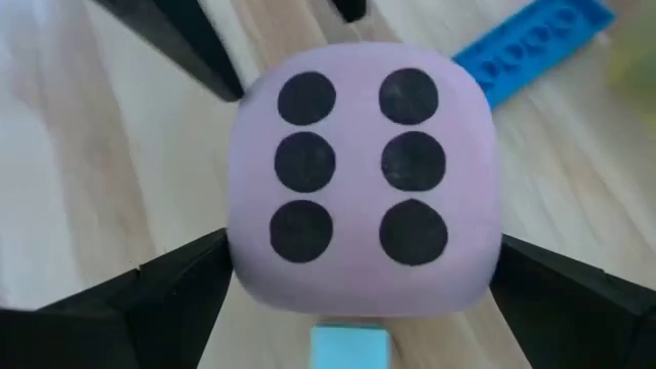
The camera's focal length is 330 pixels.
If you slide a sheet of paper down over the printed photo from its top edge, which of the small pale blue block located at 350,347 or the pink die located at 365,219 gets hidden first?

The pink die.

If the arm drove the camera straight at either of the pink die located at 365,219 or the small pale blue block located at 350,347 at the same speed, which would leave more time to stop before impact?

The small pale blue block.

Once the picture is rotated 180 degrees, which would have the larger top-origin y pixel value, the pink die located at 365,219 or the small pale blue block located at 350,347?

The pink die.

